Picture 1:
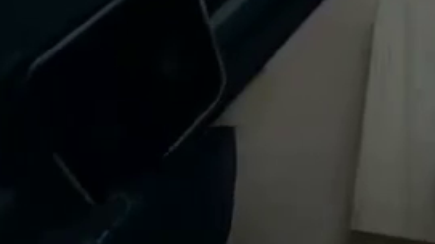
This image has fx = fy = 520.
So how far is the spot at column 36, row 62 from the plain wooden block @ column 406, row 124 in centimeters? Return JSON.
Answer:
{"value_cm": 7.8}
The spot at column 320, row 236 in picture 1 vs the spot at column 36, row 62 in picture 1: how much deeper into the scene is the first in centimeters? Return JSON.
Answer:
{"value_cm": 3.0}
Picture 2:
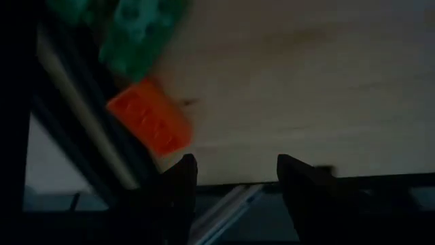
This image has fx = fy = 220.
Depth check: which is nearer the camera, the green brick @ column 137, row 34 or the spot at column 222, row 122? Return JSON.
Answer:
{"value": "green brick @ column 137, row 34"}
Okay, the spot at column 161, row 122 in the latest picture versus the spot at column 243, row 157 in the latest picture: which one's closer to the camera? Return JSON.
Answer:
{"value": "spot at column 161, row 122 in the latest picture"}
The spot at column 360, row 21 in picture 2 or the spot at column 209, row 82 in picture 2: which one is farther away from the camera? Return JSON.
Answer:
{"value": "spot at column 209, row 82 in picture 2"}
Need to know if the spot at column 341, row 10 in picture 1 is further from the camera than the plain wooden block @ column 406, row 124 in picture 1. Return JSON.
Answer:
{"value": true}
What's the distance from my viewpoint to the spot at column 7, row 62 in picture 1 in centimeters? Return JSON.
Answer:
{"value_cm": 8.7}
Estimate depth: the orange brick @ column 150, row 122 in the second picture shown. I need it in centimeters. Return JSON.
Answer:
{"value_cm": 17.7}
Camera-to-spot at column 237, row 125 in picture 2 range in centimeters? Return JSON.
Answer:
{"value_cm": 19.9}
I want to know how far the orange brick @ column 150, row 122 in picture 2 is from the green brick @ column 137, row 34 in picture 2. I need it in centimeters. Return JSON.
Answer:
{"value_cm": 6.8}
